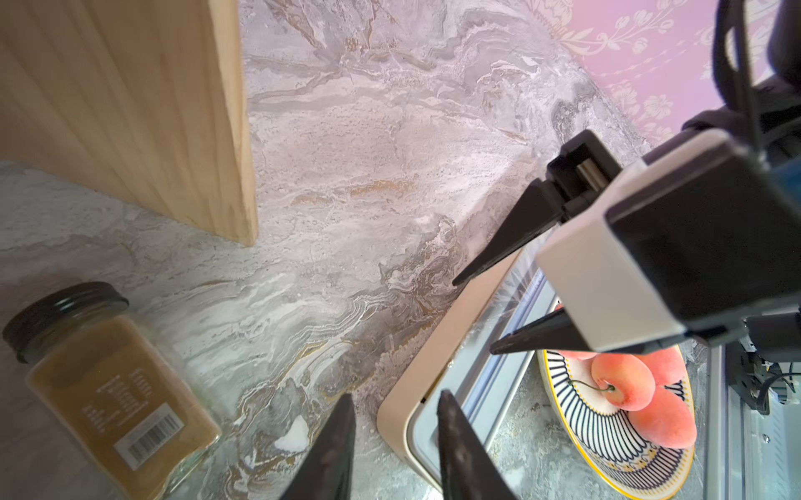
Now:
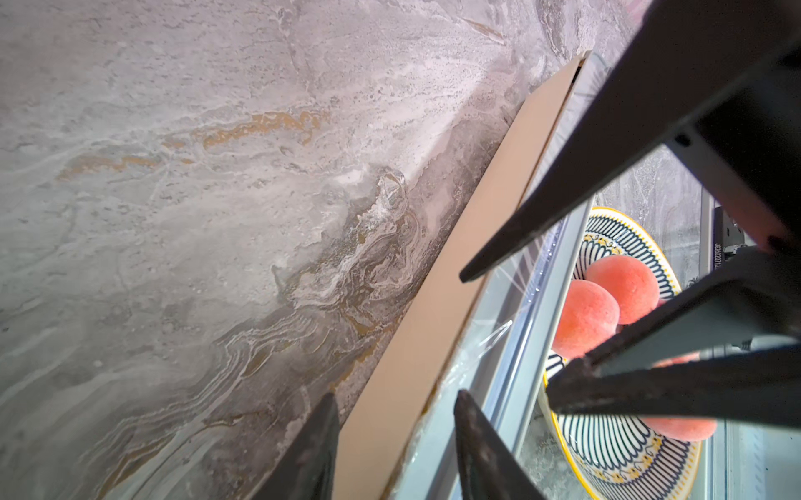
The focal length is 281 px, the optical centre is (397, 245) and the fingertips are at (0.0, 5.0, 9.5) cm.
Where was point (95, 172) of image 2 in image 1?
[305, 203]
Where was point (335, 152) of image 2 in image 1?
[415, 204]
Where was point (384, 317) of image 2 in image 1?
[439, 306]
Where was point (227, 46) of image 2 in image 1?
[364, 145]
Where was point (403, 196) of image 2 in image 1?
[453, 234]
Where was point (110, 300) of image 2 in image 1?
[306, 265]
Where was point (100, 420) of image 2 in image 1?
[298, 322]
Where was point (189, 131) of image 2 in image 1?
[344, 187]
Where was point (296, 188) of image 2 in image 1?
[393, 222]
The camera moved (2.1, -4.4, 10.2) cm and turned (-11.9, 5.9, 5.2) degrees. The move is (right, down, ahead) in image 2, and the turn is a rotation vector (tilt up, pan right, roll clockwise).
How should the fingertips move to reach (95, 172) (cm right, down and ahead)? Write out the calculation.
Same point in image 1: (305, 203)
Lens distortion: small
With the camera's turn undone = (305, 203) rotated by (11.9, -5.9, -5.2) degrees = (259, 148)
Disparity in x = 259 − 95 = 164 px
Pixels from centre = 259 − 397 = -138 px
Depth = (focal length × move right − pixels from centre × move ahead) ÷ disparity = (281 × 2.1 − (-138) × 10.2) ÷ 164 = (590.1 − (-1407.6)) ÷ 164 = 1997.7 ÷ 164 = 12.2 cm
Right of the camera ≈ -13.2 cm
Down from the camera ≈ -3.0 cm
From the fingertips = (right, down, depth) − fingertips = (-13.2, -3.0, 12.2) − (0.0, 5.0, 9.5) = (-13.2, -8.0, 2.7) cm
Between the fingers? no
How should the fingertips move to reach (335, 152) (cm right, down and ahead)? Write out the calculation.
Same point in image 1: (415, 204)
Lens distortion: small
With the camera's turn undone = (415, 204) rotated by (11.9, -5.9, -5.2) degrees = (379, 141)
Disparity in x = 379 − 335 = 44 px
Pixels from centre = 379 − 397 = -18 px
Depth = (focal length × move right − pixels from centre × move ahead) ÷ disparity = (281 × 2.1 − (-18) × 10.2) ÷ 44 = (590.1 − (-183.6)) ÷ 44 = 773.7 ÷ 44 = 17.6 cm
Right of the camera ≈ -3.9 cm
Down from the camera ≈ -5.5 cm
From the fingertips = (right, down, depth) − fingertips = (-3.9, -5.5, 17.6) − (0.0, 5.0, 9.5) = (-3.9, -10.5, 8.1) cm
Between the fingers? no
